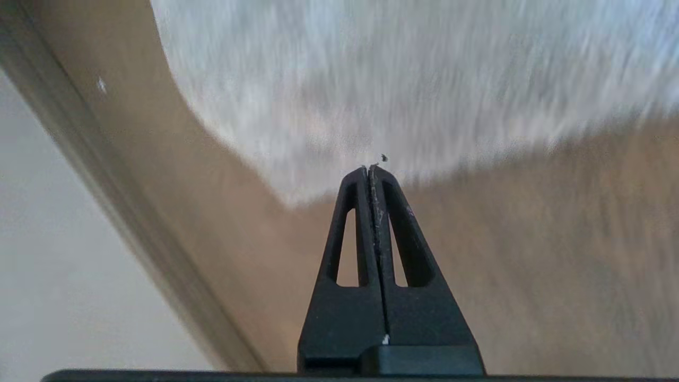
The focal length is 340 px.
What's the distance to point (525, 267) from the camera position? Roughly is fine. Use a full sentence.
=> From the viewpoint of this photo, point (525, 267) is 20 centimetres away.
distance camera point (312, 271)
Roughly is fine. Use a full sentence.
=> The camera sees point (312, 271) at a depth of 38 centimetres.
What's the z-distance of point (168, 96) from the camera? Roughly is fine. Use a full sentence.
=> From the viewpoint of this photo, point (168, 96) is 38 centimetres away.
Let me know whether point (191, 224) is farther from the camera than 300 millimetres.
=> yep
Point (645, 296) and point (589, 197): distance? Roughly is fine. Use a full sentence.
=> The vector from point (645, 296) to point (589, 197) has a length of 6 centimetres.
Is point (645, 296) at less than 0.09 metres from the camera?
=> nope
